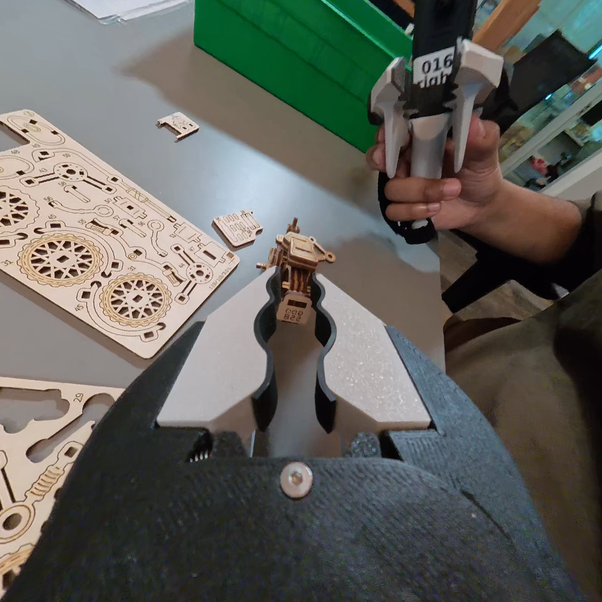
### How far away does the spot at <63, 403> sit from the point where this was shot?
The depth is 116 mm.

### What distance separates the wooden parts sheet at <85, 237> from the camera?
Depth: 151 mm.

### how much deeper in the frame is the grey table at <85, 65> than the small brown wooden model assembly at <298, 254>
Around 75 mm deeper.

### How far away from the viewer does the green bin at <292, 47> sit?
About 293 mm from the camera.

### i need the depth for the spot at <38, 239>
It's about 139 mm away.

### Does the camera see the spot at <549, 170> at a greater distance than the spot at <527, 102>? Reply YES or NO.
YES

### Tell me how far into the scene the spot at <221, 344> sits, measured from the camera.
That's 86 mm.

